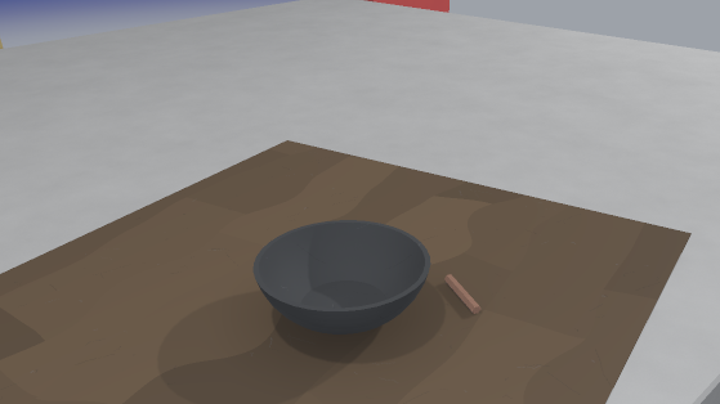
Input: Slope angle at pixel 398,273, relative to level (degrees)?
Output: 51
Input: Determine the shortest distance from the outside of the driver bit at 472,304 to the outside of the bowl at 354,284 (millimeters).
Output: 28
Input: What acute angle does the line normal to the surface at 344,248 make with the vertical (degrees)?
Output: 57
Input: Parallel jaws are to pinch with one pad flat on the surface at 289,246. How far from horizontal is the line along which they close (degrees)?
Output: 20
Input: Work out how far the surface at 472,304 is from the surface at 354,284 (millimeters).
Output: 72
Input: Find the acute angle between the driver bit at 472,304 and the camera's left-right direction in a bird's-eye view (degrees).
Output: 71
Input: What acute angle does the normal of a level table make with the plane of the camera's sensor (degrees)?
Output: 25
